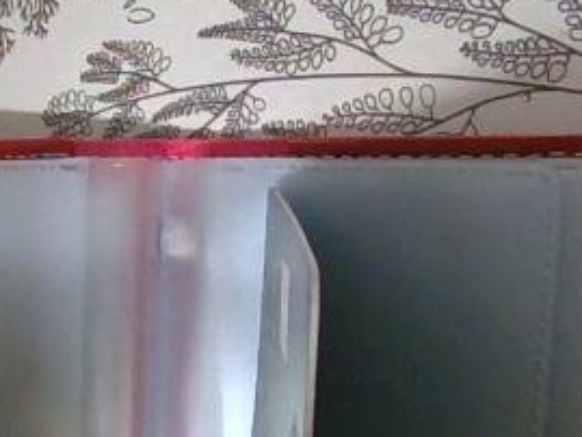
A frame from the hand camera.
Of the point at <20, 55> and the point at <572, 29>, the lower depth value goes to the point at <572, 29>.
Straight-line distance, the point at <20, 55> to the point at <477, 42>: 91 mm.
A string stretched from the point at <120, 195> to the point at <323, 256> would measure 40 mm.
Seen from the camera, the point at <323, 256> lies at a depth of 119 mm.
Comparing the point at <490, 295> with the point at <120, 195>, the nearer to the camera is the point at <490, 295>.
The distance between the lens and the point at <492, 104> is 114 mm.
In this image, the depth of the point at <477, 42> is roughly 115 mm.
